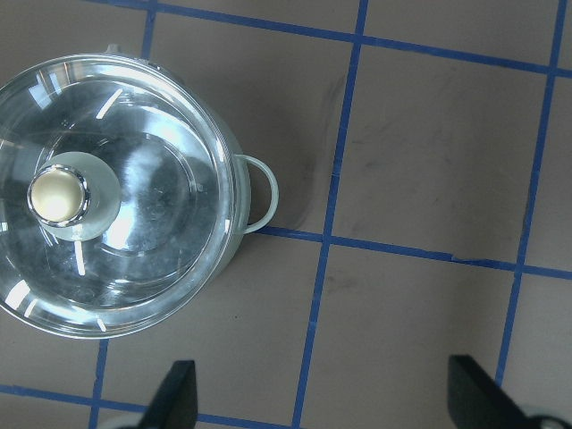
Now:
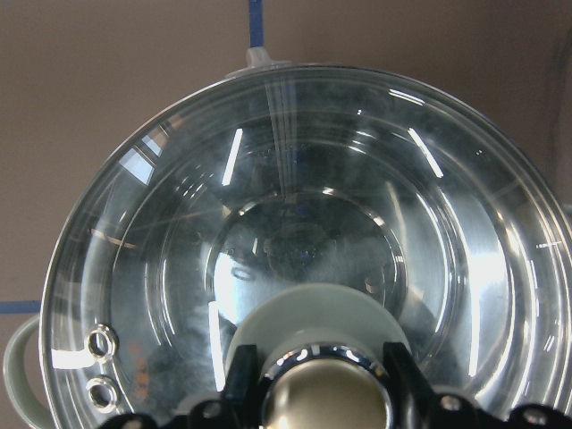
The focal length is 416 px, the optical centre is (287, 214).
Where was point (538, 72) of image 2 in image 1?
[316, 99]
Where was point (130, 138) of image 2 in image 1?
[25, 72]
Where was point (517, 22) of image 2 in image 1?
[308, 65]
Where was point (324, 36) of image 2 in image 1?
[188, 50]
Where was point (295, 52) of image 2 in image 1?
[168, 56]
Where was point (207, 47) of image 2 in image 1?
[114, 42]
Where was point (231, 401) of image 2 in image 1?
on the gripper
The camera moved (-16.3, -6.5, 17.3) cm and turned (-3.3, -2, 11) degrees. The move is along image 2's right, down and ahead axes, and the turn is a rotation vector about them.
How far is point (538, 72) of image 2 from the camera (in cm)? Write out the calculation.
Match in image 1: (316, 99)
Lens distortion: small
With the camera's turn undone = (316, 99) rotated by (3.3, 2, -11) degrees = (306, 68)
Disparity in x = 306 - 538 = -232 px
Pixels from centre = 306 - 287 = 19 px
Depth = (focal length * move right - pixels from centre * move ahead) / disparity = (416 * (-16.3) - 19 * 17.3) / (-232) = (-6780.8 - 328.7) / (-232) = -7109.5 / (-232) = 30.6 cm
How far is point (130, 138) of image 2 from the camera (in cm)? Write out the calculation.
Match in image 1: (25, 72)
Lens distortion: small
With the camera's turn undone = (25, 72) rotated by (3.3, 2, -11) degrees = (16, 100)
Disparity in x = 16 - 130 = -114 px
Pixels from centre = 16 - 287 = -271 px
Depth = (focal length * move right - pixels from centre * move ahead) / disparity = (416 * (-16.3) - (-271) * 17.3) / (-114) = (-6780.8 - (-4688.3)) / (-114) = -2092.5 / (-114) = 18.4 cm
